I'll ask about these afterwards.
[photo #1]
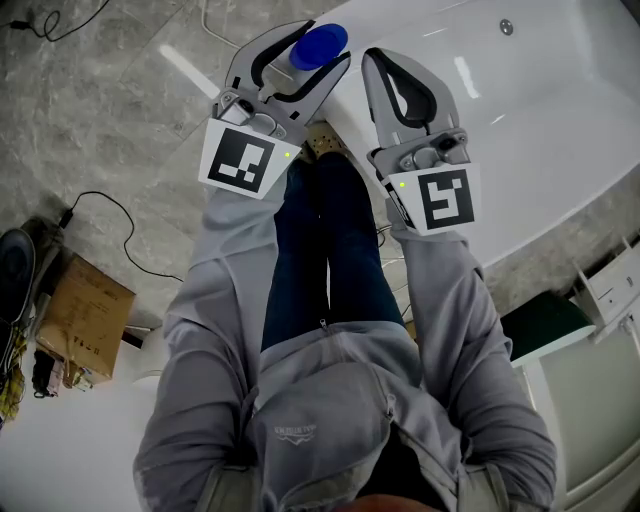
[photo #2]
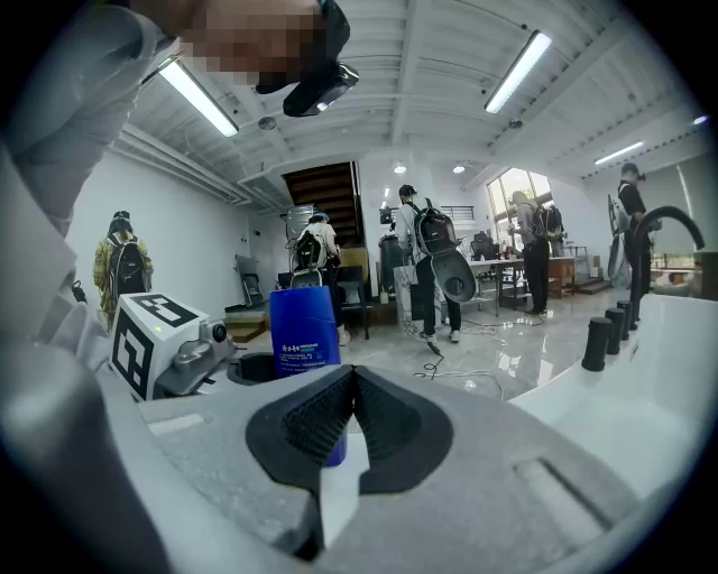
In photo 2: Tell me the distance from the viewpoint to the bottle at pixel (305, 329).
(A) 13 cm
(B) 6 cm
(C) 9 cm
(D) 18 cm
A
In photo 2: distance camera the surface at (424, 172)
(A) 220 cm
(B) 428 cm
A
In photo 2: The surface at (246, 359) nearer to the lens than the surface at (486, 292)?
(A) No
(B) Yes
B
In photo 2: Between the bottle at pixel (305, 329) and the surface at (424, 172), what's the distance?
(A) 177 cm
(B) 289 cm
B
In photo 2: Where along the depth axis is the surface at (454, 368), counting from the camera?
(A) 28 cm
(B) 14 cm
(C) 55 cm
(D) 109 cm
D
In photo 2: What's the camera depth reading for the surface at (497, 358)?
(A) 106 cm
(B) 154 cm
A
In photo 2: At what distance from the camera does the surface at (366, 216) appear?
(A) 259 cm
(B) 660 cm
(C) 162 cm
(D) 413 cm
A
